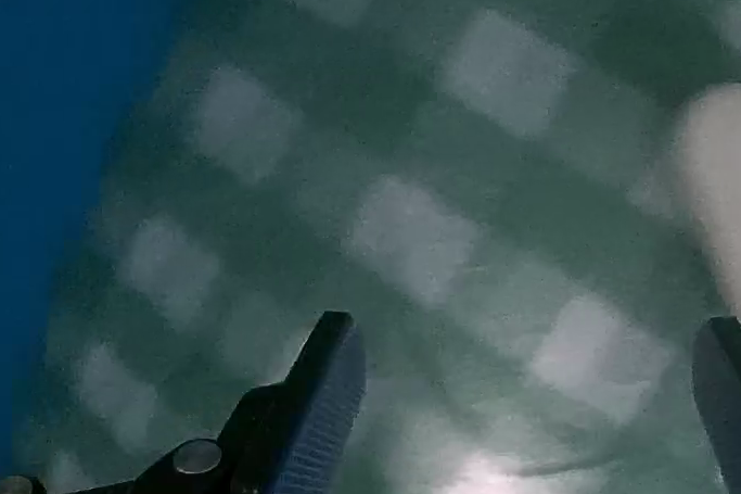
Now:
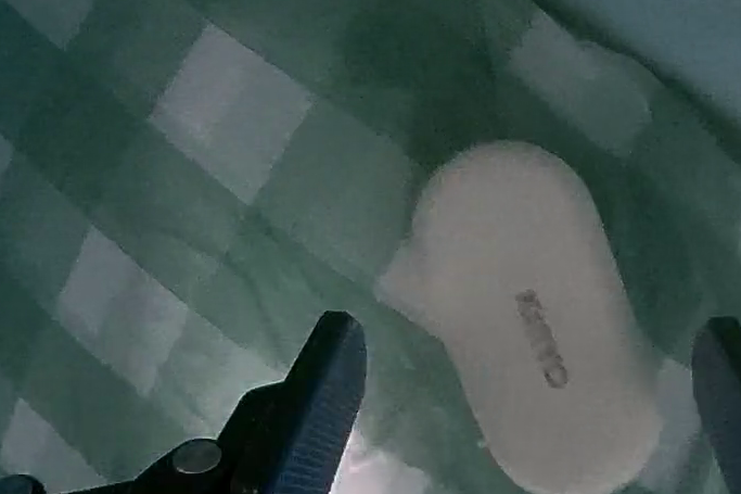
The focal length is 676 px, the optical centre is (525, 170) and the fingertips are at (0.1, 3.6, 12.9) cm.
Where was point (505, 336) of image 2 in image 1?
out of view
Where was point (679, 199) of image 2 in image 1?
out of view
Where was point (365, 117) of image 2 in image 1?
[617, 73]
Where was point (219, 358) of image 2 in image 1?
[506, 267]
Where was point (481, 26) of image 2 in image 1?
[700, 7]
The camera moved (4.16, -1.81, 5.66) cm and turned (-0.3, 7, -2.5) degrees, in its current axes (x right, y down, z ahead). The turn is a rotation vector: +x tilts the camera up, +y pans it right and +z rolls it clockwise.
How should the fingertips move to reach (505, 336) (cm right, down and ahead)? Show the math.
In image 1: out of view, so can't triangulate
Estimated depth ≈ 12.5 cm
Right of the camera = (x - centre x) · depth / focal length = (505 - 525) · 12.5 / 676 = -0.4 cm
Down from the camera = (y - centre y) · depth / focal length = (336 - 170) · 12.5 / 676 = 3.1 cm
Offset = (right, down, depth) - fingertips = (-0.4, 3.1, 12.5) - (0.1, 3.6, 12.9) = (-0.5, -0.5, -0.4) cm
Between the fingers? yes
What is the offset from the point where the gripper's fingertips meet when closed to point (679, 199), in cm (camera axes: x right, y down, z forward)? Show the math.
In image 1: out of view, so can't triangulate
Estimated depth ≈ 15.5 cm
Right of the camera = (x - centre x) · depth / focal length = (679 - 525) · 15.5 / 676 = 3.5 cm
Down from the camera = (y - centre y) · depth / focal length = (199 - 170) · 15.5 / 676 = 0.7 cm
Offset = (right, down, depth) - fingertips = (3.5, 0.7, 15.5) - (0.1, 3.6, 12.9) = (3.4, -2.9, 2.6) cm
Between the fingers? no
